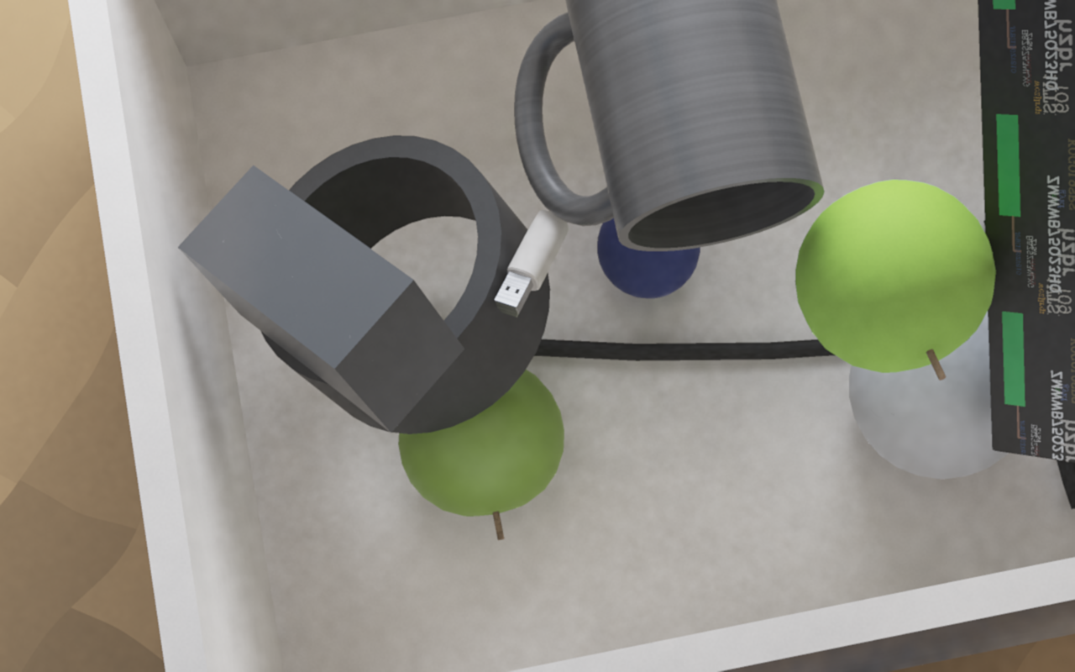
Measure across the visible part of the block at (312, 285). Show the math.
Physical span ~ 9.0 cm
Edge pixels: (213, 208), (435, 381)
Span in the image = sqrt((435 - 213)**2 + (381 - 208)**2) = 281 px
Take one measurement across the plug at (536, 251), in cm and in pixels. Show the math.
Physical span ~ 3.7 cm
Edge pixels: (505, 312), (555, 217)
Span in the image = sqrt((555 - 505)**2 + (312 - 217)**2) = 107 px
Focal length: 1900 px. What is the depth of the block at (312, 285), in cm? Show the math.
Depth = focal length * physical span / span in the image = 1900 * 9.0 / 281 = 60.9 cm
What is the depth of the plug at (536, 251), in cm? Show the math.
Depth = focal length * physical span / span in the image = 1900 * 3.7 / 107 = 65.7 cm
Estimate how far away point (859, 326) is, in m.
0.59
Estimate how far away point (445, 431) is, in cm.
66.3
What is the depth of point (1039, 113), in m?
0.58
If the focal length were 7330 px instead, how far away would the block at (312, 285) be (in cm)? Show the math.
Depth = focal length * physical span / span in the image = 7330 * 9.0 / 281 = 234.8 cm
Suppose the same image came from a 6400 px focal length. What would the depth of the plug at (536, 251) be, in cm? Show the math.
Depth = focal length * physical span / span in the image = 6400 * 3.7 / 107 = 221.3 cm
